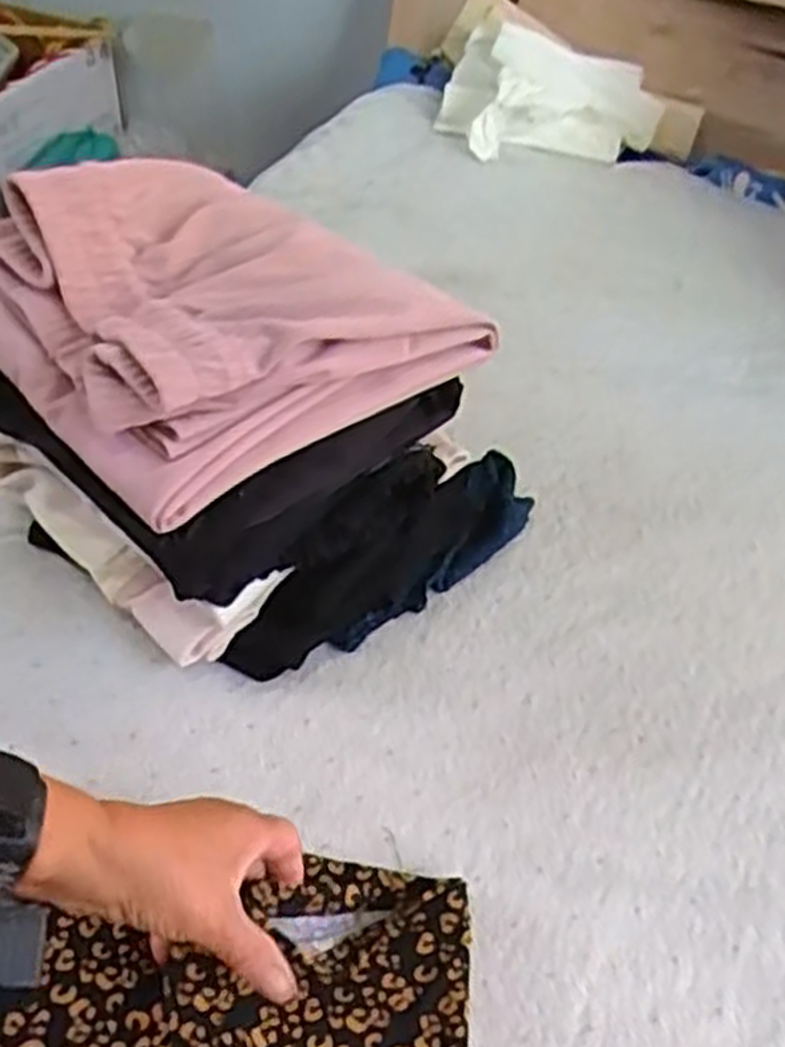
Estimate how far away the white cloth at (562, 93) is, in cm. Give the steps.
Edges: (450, 75), (650, 144)
Real size ≈ 23.5 cm
Size in the image = √((650 − 450)² + (144 − 75)²) = 212 px
Focal length ≈ 980 px
Distance from the camera = focal length × real size ÷ size in the image = 980 × 23.5 ÷ 212 = 108.6 cm
